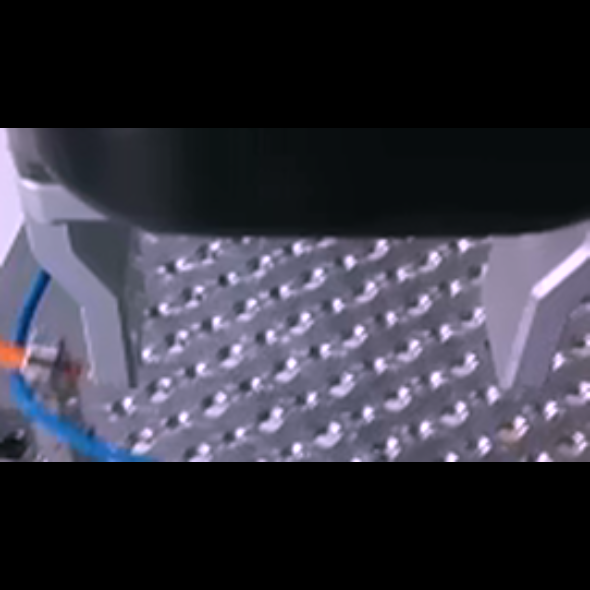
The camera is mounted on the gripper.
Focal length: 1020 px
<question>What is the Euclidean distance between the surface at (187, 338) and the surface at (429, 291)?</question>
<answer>It's about 91 mm.</answer>
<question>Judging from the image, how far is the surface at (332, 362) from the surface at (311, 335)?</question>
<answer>approx 13 mm</answer>
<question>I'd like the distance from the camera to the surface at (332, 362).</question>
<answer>The depth is 361 mm.</answer>
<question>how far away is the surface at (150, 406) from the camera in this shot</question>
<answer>Depth: 347 mm.</answer>
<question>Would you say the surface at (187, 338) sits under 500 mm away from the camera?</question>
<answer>yes</answer>
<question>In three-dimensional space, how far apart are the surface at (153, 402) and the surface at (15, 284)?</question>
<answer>That's roughly 71 mm.</answer>
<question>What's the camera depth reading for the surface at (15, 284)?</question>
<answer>370 mm, roughly.</answer>
